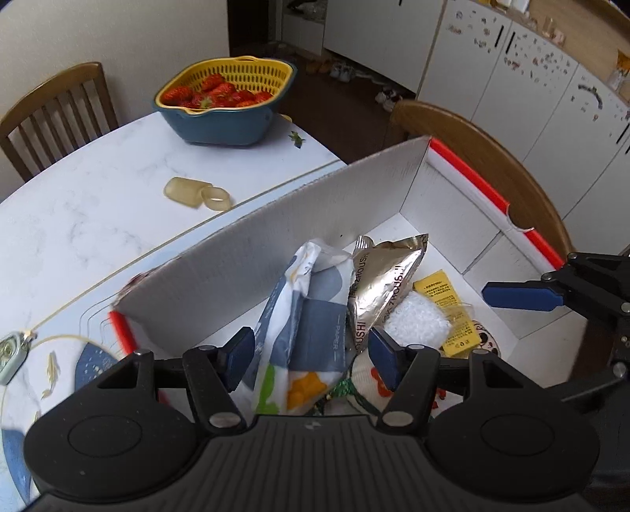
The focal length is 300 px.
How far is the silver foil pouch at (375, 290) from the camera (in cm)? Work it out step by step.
True span ≈ 8.8 cm
Edge pixels: (355, 347), (393, 242)
Apparent span = sqrt((393 - 355)^2 + (347 - 242)^2) = 112 px
Distance from the camera = focal length * true span / apparent span = 300 * 8.8 / 112 = 23.6 cm
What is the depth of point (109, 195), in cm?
31.1
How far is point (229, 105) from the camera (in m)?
0.321
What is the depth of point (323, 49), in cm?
206.0
